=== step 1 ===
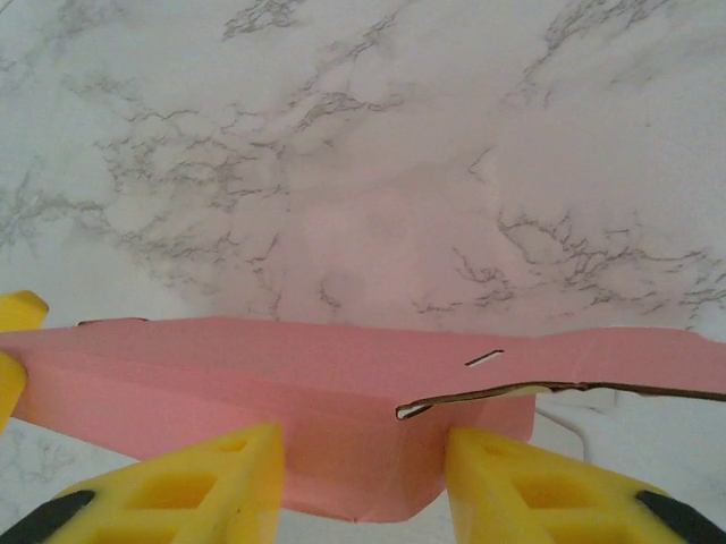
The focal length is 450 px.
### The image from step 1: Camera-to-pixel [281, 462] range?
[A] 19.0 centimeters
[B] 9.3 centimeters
[B]

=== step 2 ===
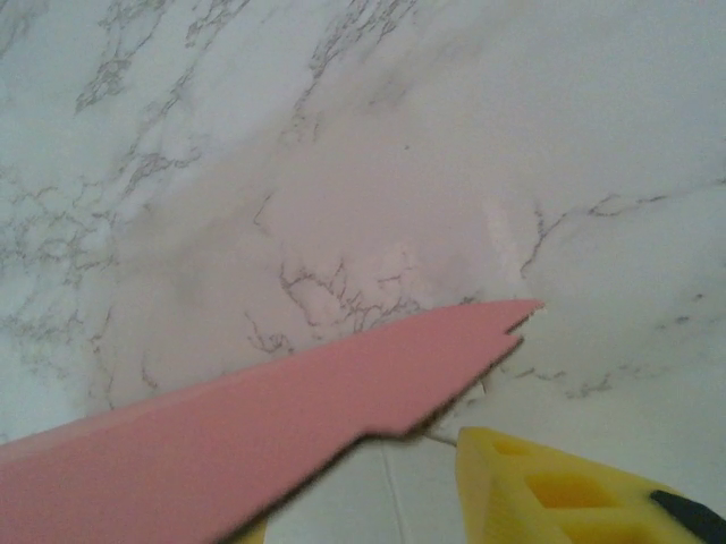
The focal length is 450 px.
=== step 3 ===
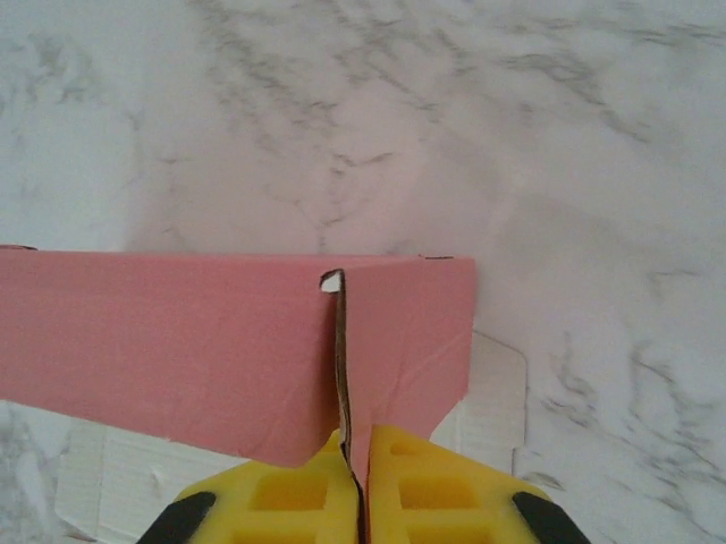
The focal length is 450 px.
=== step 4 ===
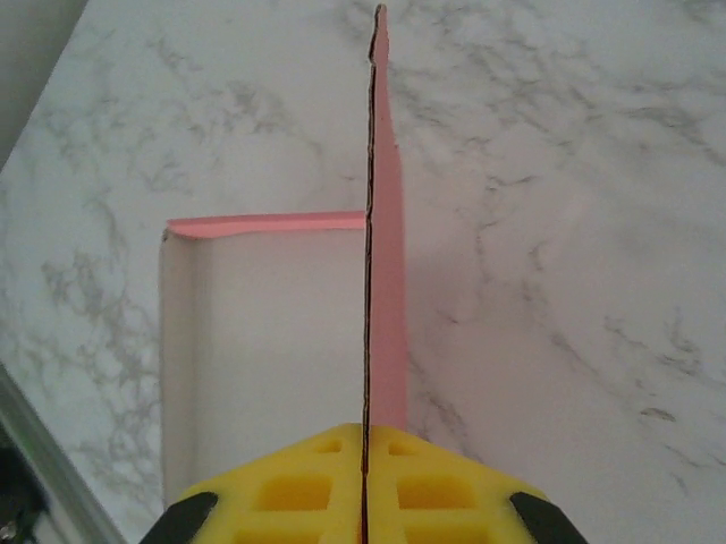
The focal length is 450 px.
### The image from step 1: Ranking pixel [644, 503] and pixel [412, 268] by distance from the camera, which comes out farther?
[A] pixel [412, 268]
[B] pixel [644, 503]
[A]

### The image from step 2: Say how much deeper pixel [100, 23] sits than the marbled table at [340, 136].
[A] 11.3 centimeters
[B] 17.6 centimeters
[A]

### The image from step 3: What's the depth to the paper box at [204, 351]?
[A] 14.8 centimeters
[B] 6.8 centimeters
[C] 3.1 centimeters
[B]

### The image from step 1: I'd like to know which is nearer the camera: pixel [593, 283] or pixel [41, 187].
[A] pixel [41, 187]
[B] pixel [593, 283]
[B]

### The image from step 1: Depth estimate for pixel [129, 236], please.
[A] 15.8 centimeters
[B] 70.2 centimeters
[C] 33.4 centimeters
[C]

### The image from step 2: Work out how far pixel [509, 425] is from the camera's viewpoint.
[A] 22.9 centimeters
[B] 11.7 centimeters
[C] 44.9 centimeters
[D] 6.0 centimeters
[B]

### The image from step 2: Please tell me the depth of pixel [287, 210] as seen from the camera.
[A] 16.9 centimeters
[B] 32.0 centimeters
[A]

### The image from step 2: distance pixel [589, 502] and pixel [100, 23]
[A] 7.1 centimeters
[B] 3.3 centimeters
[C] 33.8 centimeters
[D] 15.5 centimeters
[C]

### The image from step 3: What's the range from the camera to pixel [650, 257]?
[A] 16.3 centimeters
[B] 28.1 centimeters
[A]

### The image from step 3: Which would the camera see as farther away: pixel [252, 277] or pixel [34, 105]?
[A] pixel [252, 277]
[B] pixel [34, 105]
[B]

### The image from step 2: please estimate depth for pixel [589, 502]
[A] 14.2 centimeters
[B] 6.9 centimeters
[B]

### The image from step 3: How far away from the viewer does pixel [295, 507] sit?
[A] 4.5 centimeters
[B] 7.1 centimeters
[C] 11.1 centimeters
[B]

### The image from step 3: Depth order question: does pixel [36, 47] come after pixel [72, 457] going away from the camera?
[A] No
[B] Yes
[B]

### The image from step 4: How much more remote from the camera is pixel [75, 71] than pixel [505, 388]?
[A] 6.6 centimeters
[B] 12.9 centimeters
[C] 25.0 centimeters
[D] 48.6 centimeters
[C]

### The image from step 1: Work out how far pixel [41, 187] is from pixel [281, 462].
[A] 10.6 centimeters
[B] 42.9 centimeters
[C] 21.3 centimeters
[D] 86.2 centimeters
[B]

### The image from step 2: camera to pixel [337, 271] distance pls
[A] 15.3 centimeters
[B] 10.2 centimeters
[A]

